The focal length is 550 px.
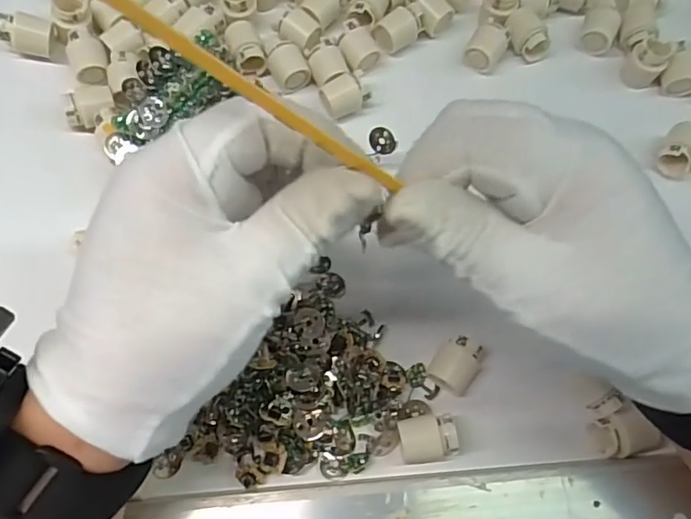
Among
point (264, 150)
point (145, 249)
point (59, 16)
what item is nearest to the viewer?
point (145, 249)

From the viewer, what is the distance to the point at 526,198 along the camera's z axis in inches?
6.56

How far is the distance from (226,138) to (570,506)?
21.4cm

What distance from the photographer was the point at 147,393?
5.94 inches

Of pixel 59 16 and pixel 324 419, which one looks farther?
pixel 59 16

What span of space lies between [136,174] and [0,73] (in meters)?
0.221

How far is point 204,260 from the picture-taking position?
15.2cm

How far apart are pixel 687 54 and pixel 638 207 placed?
0.754ft

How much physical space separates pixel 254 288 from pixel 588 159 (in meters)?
0.104

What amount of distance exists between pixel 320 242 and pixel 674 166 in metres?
0.249

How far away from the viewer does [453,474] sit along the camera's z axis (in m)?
0.244

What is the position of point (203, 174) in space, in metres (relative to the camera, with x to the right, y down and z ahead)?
(-0.041, -0.025, 0.161)

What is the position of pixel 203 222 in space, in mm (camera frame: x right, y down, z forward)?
(-41, -11, 160)

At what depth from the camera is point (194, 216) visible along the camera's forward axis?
15.8 centimetres

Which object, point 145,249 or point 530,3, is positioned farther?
point 530,3

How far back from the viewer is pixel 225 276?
0.498ft

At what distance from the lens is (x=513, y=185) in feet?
0.537

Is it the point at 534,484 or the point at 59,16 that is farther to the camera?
the point at 59,16

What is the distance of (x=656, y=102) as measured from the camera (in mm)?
352

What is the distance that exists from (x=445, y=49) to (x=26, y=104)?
25.0 centimetres

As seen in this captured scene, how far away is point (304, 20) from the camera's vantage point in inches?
13.19

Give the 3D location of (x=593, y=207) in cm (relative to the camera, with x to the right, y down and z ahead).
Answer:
(7.2, -1.5, 16.2)

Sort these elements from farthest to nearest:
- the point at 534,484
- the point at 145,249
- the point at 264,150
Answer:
the point at 534,484 → the point at 264,150 → the point at 145,249
